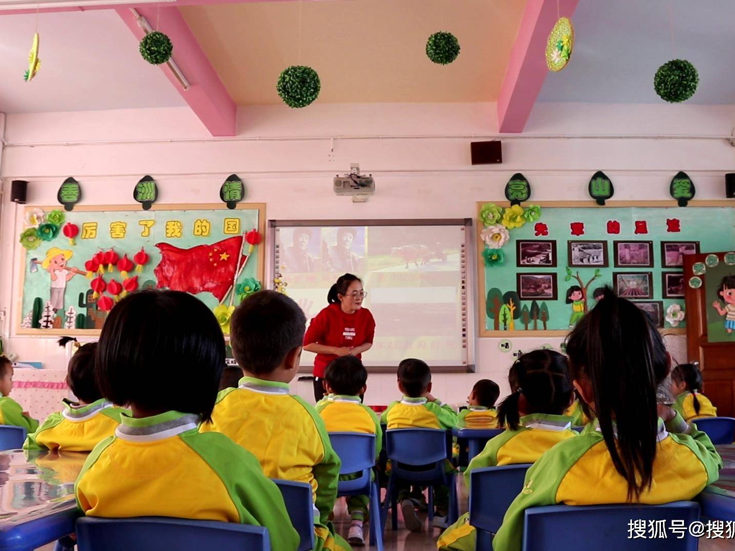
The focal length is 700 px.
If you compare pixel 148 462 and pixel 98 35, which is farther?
pixel 98 35

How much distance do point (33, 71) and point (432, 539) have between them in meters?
3.18

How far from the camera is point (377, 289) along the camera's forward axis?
630 cm

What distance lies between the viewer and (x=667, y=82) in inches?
153

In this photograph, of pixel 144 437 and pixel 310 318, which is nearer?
pixel 144 437

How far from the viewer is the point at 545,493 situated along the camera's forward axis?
1199 mm

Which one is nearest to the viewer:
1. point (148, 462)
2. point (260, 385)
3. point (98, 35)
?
point (148, 462)

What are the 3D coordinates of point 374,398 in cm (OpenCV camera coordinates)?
(6, 108, 618)

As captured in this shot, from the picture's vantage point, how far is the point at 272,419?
1684 millimetres

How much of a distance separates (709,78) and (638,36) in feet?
3.55

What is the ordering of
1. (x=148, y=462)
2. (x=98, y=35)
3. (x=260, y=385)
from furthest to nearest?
1. (x=98, y=35)
2. (x=260, y=385)
3. (x=148, y=462)

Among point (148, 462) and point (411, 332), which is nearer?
point (148, 462)

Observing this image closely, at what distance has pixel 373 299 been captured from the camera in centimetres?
629

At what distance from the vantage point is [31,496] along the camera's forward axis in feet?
3.79

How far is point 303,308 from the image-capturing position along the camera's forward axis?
6345 mm

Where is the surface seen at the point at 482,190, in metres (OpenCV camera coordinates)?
(1.05, -0.78, 6.40)

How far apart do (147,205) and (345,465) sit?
467 centimetres

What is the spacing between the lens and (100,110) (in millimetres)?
6746

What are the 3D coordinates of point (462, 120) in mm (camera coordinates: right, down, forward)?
(887, -1443, 6514)

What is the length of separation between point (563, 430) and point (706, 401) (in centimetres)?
245

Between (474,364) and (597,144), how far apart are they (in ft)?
7.70

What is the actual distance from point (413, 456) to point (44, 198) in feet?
16.7

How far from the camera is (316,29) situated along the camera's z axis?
5.31 metres
